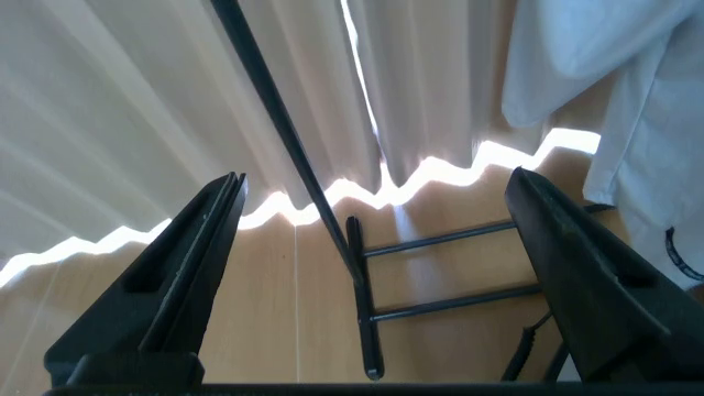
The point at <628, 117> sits 473 millimetres from the camera.
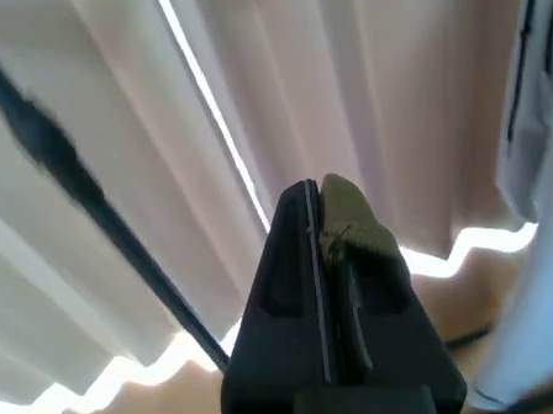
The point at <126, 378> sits 952 millimetres from the camera.
